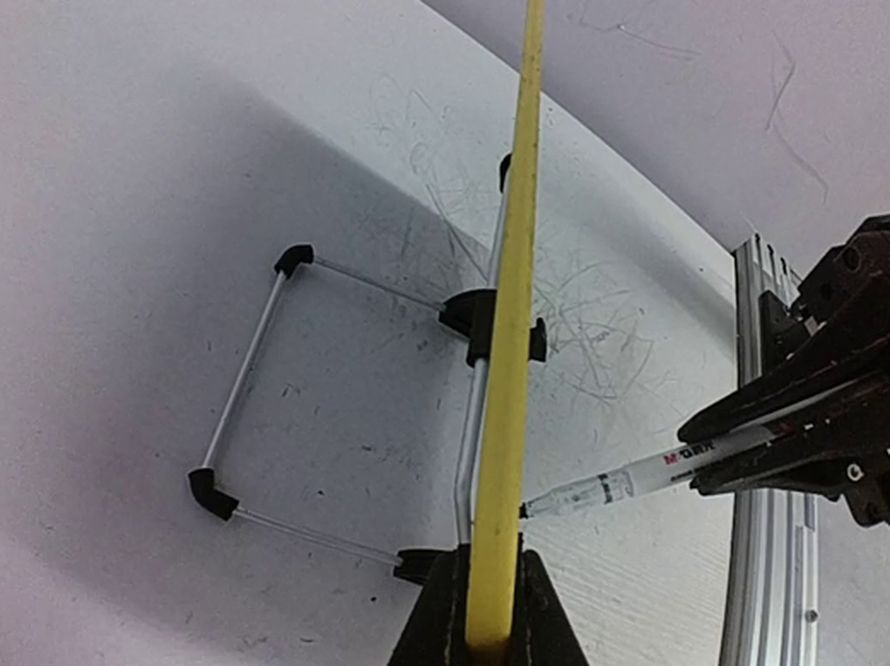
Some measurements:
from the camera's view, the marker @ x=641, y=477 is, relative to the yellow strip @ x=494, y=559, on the right.
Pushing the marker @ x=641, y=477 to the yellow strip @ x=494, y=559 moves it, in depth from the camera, closer
